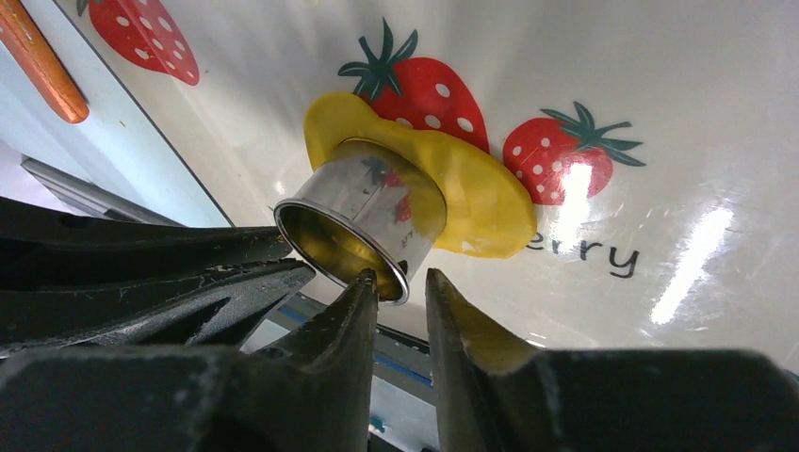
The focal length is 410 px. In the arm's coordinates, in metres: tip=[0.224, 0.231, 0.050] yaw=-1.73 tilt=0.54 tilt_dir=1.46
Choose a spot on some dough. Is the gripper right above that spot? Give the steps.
Dough: at (472, 193)
Spot straight below the gripper: (422, 245)
Offset right in the picture ≈ 0.012 m
Offset up in the picture ≈ 0.021 m
Picture right, in the arm's axes = (cos(yaw), sin(yaw)) = (cos(-1.73), sin(-1.73)) = (-0.159, -0.987)
Picture up, in the arm's axes = (-sin(yaw), cos(yaw)) = (0.987, -0.159)
Move = offset right × picture right + offset up × picture up = 0.012 × (-0.159, -0.987) + 0.021 × (0.987, -0.159) = (0.019, -0.015) m
Target = tip + move = (0.224, 0.231) + (0.019, -0.015) = (0.243, 0.216) m
Length of the move = √(0.019² + (-0.015)²) = 0.024 m
Lined up (within 0.02 m)? 0.024 ≥ 0.02, so no
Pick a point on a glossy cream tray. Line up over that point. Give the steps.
Glossy cream tray: at (717, 113)
Spot straight below the gripper: (422, 245)
Offset right in the picture ≈ 0.063 m
Offset up in the picture ≈ 0.072 m
Picture right, in the arm's axes = (cos(yaw), sin(yaw)) = (cos(-1.73), sin(-1.73)) = (-0.159, -0.987)
Picture up, in the arm's axes = (-sin(yaw), cos(yaw)) = (0.987, -0.159)
Move = offset right × picture right + offset up × picture up = 0.063 × (-0.159, -0.987) + 0.072 × (0.987, -0.159) = (0.061, -0.074) m
Target = tip + move = (0.224, 0.231) + (0.061, -0.074) = (0.285, 0.157) m
Length of the move = √(0.061² + (-0.074)²) = 0.096 m
Lined up already (within 0.02 m)? 0.096 ≥ 0.02, so no
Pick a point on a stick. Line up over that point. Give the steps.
Stick: at (38, 56)
Spot straight below the gripper: (422, 245)
Offset right in the picture ≈ -0.268 m
Offset up in the picture ≈ -0.001 m
Picture right, in the arm's axes = (cos(yaw), sin(yaw)) = (cos(-1.73), sin(-1.73)) = (-0.159, -0.987)
Picture up, in the arm's axes = (-sin(yaw), cos(yaw)) = (0.987, -0.159)
Move = offset right × picture right + offset up × picture up = -0.268 × (-0.159, -0.987) + (-0.001) × (0.987, -0.159) = (0.042, 0.265) m
Target = tip + move = (0.224, 0.231) + (0.042, 0.265) = (0.266, 0.496) m
Length of the move = √(0.042² + 0.265²) = 0.268 m
Lined up already (within 0.02 m)? 0.268 ≥ 0.02, so no
